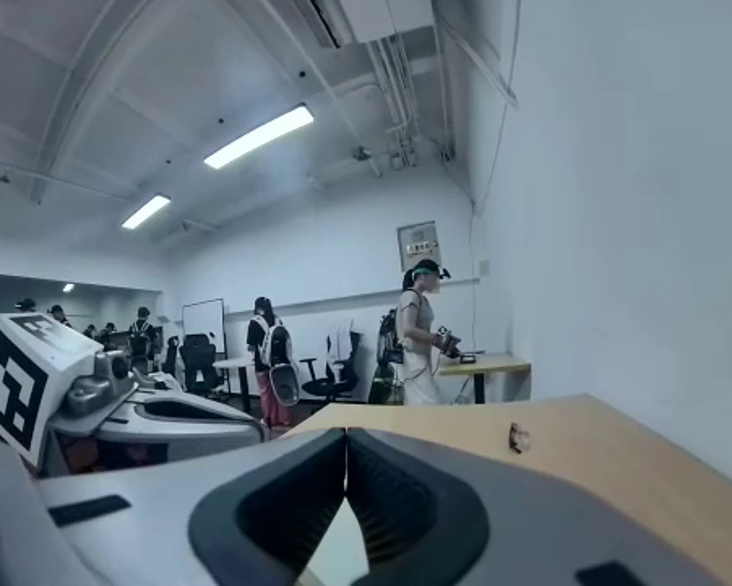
the surface at <440, 146> depth estimate (feet): 9
the surface at <544, 383> depth estimate (feet): 4
the surface at <391, 140> depth estimate (feet): 9
